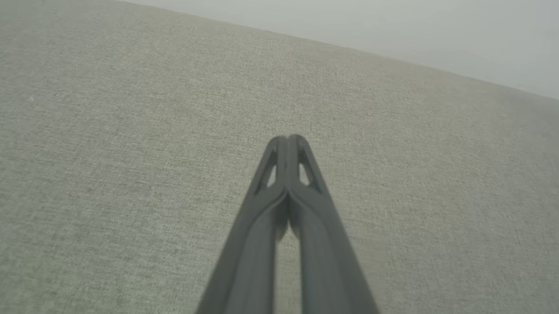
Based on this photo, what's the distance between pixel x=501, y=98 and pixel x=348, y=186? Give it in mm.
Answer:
About 326 mm
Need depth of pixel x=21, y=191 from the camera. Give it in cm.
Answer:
About 19.4 cm
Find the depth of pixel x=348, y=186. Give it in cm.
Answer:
About 23.5 cm
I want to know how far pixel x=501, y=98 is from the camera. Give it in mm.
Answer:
About 404 mm
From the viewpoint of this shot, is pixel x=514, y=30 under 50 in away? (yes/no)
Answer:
Yes
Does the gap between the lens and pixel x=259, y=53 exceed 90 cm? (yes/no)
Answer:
No
